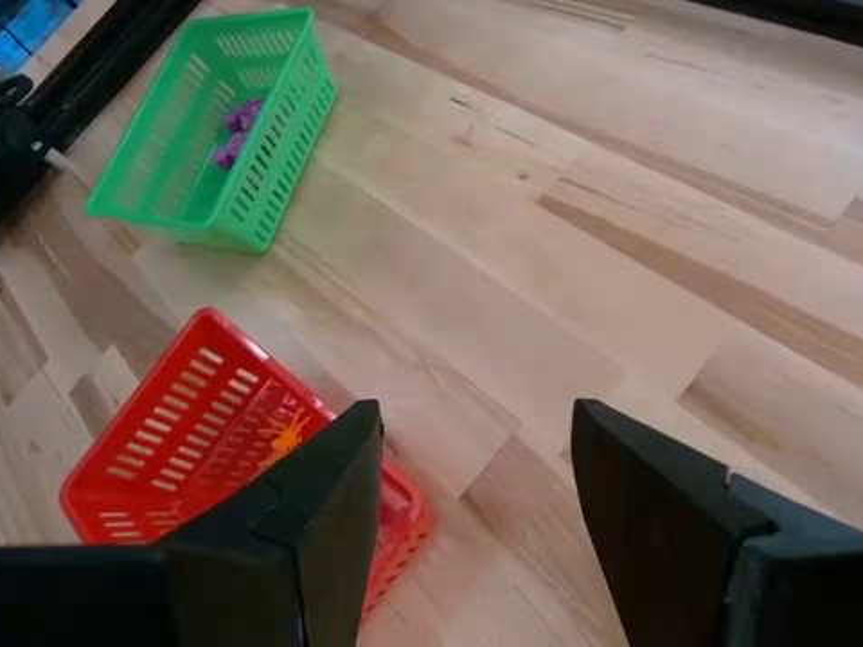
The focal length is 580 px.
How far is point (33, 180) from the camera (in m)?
0.491
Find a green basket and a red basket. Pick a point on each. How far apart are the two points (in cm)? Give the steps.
Green basket: pixel (245, 56), depth ≈ 38.2 cm
Red basket: pixel (222, 412), depth ≈ 30.5 cm
Gap in the image plane ≈ 22.3 cm
Depth gap = 38.2 - 30.5 = 7.7 cm
Total distance = √(gap in the image plane² + depth gap²) = √(22.3² + 7.7²) = 23.6 cm
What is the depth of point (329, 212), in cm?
35.1
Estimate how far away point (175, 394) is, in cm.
28.4
